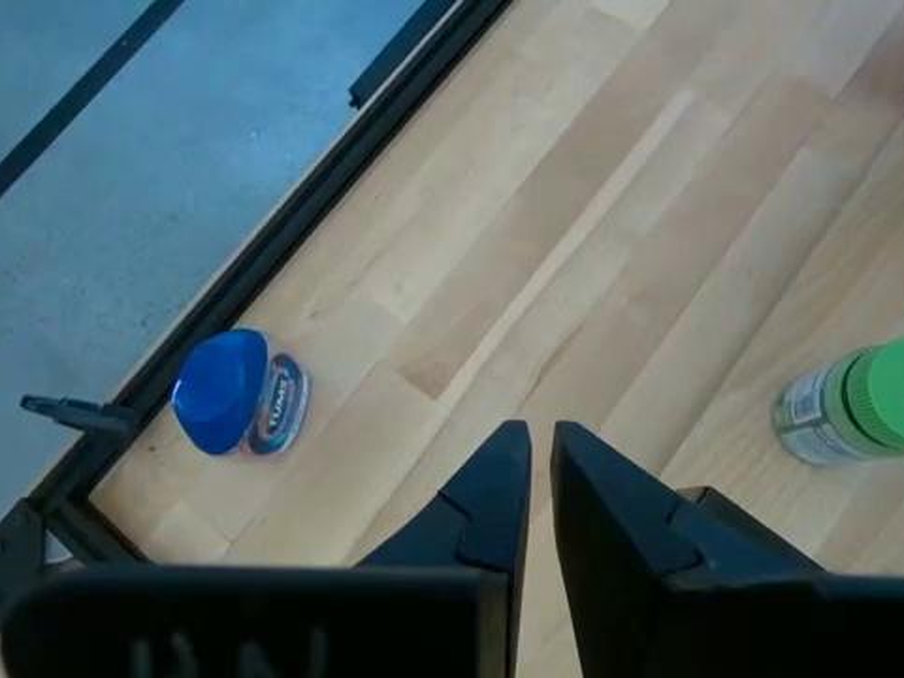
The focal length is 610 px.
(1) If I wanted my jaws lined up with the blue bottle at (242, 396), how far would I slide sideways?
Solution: left by 13.9 cm
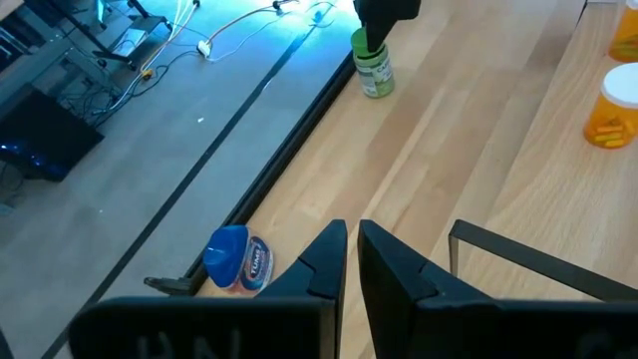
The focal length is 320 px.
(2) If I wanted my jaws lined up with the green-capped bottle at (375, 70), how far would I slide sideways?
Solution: right by 6.4 cm
